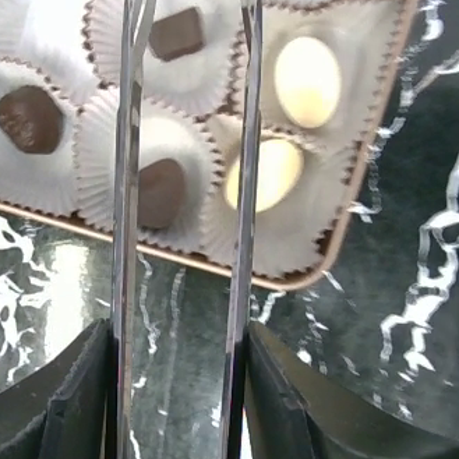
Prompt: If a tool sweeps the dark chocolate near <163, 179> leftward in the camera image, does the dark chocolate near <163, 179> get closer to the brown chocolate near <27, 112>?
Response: yes

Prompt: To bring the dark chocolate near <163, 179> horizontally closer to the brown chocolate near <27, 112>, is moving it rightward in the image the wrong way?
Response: yes

